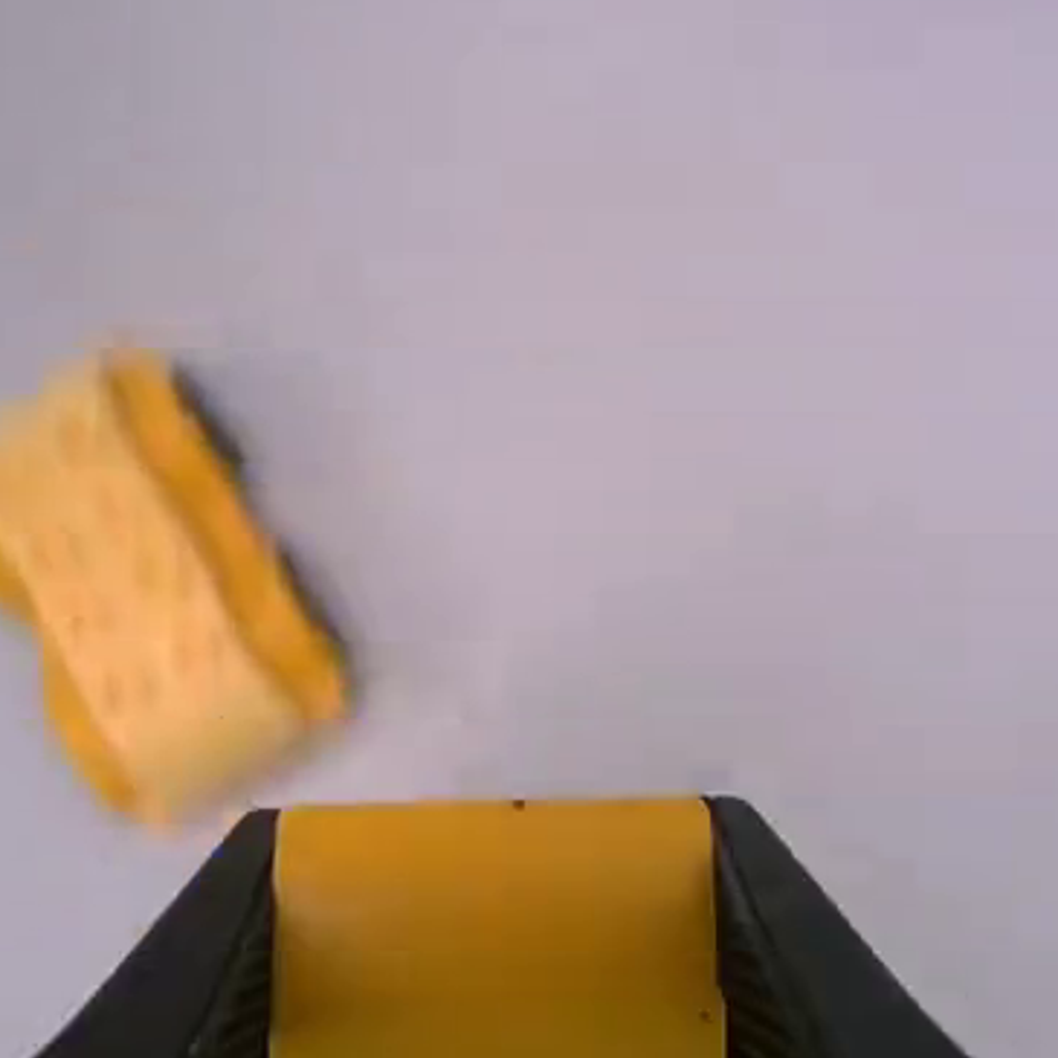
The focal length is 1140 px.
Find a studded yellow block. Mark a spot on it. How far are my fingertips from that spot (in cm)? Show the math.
Where the fingertips would meet: pixel (513, 870), depth ≈ 9.5 cm
Studded yellow block: pixel (100, 514), depth ≈ 22.6 cm
Forward = object depth - fingertip depth = 22.6 - 9.5 = 13.1 cm
Right of the fingertips ≈ -8.1 cm
Down from the fingertips ≈ -2.3 cm
Distance = √(forward² + right² + down²) = √(13.1² + (-8.1)² + (-2.3)²) = 15.6 cm
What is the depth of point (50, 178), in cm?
28.8
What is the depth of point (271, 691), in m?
0.222
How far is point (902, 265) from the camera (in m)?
0.279
